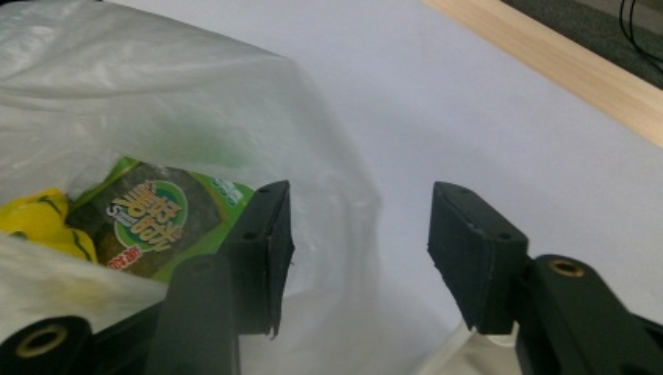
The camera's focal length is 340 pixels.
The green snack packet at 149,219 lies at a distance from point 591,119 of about 32.5 centimetres.
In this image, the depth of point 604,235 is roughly 21.7 centimetres.
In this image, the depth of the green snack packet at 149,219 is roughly 22.8 centimetres.
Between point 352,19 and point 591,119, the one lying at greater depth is point 352,19.
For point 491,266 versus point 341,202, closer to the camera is point 491,266.
